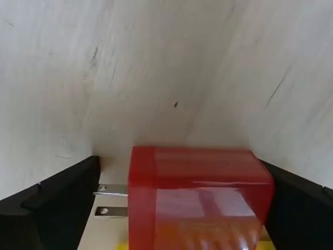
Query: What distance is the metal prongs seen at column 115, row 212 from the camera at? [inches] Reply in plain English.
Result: The metal prongs seen at column 115, row 212 lies at roughly 4.3 inches from the camera.
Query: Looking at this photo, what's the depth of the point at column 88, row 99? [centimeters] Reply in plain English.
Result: The estimated depth of the point at column 88, row 99 from the camera is 8.7 centimeters.
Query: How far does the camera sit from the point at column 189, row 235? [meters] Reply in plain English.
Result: The camera sees the point at column 189, row 235 at a depth of 0.087 meters.
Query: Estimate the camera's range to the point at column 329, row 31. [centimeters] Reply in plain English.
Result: The point at column 329, row 31 has a depth from the camera of 8.5 centimeters.
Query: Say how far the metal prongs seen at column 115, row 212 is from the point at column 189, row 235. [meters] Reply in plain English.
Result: Measured point to point, the metal prongs seen at column 115, row 212 and the point at column 189, row 235 are 0.041 meters apart.
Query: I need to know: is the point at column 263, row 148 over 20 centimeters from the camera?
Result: nope
